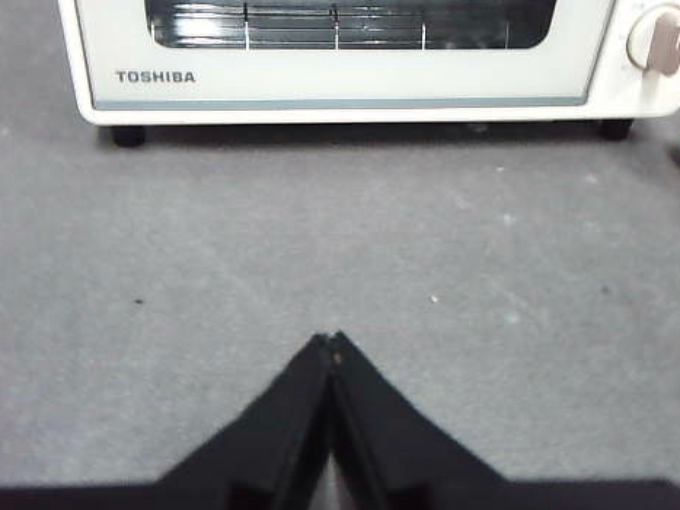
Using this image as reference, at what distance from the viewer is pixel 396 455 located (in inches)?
3.35

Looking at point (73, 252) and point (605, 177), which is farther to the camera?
point (605, 177)

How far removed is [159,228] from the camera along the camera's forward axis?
335 millimetres

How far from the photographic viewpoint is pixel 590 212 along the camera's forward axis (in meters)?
0.374

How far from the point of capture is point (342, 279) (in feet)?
1.028

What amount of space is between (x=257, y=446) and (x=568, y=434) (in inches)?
7.76

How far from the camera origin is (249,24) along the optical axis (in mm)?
347

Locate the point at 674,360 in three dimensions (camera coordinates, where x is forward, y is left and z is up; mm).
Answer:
(288, -142, -45)

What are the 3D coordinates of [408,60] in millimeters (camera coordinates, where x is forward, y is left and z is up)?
(373, -39, 111)

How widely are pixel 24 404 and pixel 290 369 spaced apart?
17.6 centimetres

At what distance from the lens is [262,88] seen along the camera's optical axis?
36.8cm

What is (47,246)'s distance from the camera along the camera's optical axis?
317 millimetres

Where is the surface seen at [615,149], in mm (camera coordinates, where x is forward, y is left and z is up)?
(433, -179, 69)

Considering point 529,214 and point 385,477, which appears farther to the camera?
point 529,214

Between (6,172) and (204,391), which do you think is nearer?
(204,391)

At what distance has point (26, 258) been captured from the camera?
31.0 cm

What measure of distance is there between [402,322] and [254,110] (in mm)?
154

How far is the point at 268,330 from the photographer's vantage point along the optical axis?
28.4 cm

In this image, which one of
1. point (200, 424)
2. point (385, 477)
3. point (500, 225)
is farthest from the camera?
point (500, 225)

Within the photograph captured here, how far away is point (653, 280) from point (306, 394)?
276 mm

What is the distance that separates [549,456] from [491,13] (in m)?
0.239

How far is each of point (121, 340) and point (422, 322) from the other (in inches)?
5.06

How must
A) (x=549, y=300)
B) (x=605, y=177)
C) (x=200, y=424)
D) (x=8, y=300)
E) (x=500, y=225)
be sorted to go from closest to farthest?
(x=200, y=424), (x=8, y=300), (x=549, y=300), (x=500, y=225), (x=605, y=177)
